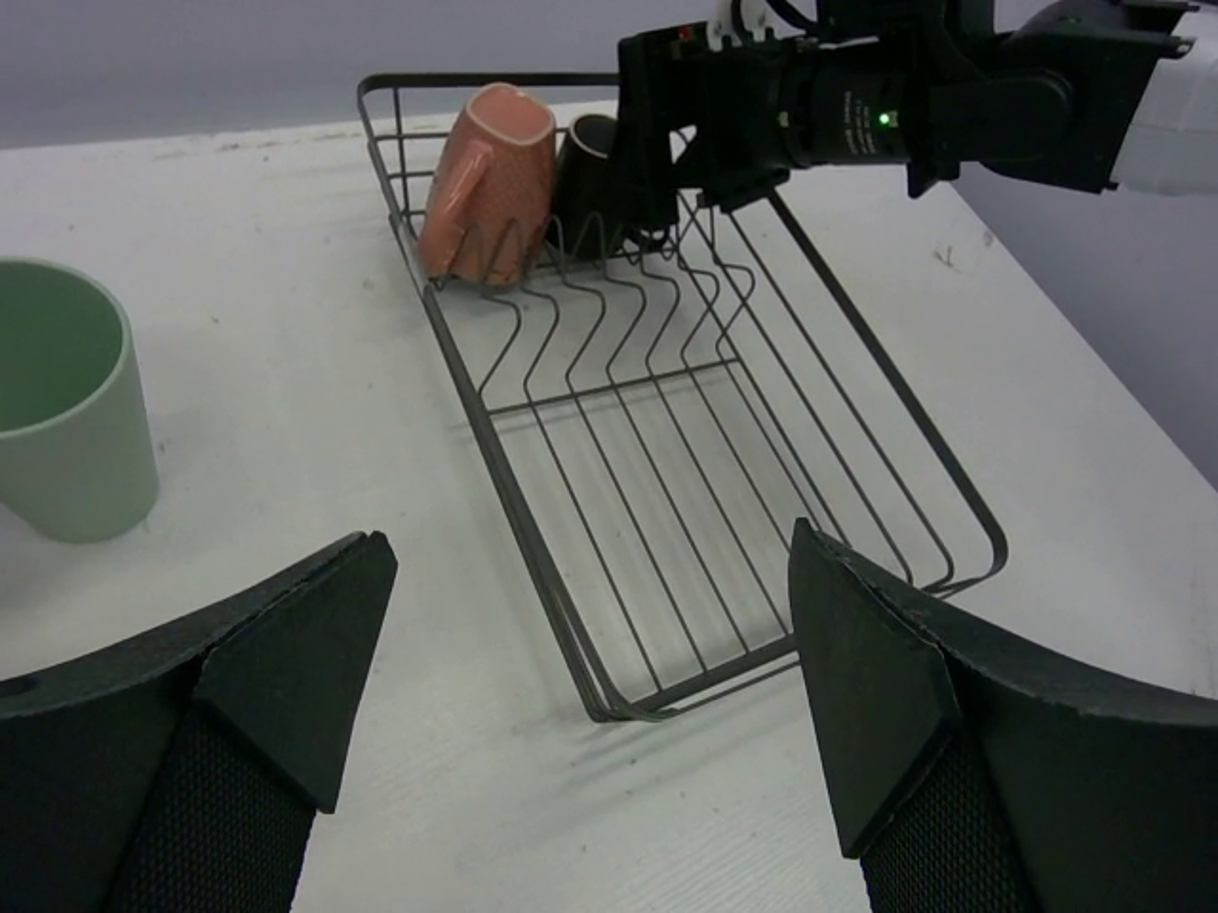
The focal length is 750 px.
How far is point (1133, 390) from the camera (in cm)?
75.4
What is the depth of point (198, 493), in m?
0.399
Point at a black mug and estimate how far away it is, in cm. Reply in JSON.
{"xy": [594, 172], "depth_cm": 45.7}
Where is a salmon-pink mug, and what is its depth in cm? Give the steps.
Pixel: (486, 181)
Edges: (470, 282), (516, 87)
Span in pixels = √((516 - 470)² + (282 - 87)²) = 200 px
Real span ≈ 12.4 cm
Distance = focal length × real span / span in pixels = 750 × 12.4 / 200 = 46.5 cm
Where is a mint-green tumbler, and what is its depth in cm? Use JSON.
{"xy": [58, 419], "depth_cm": 27.1}
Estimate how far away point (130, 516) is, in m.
0.369
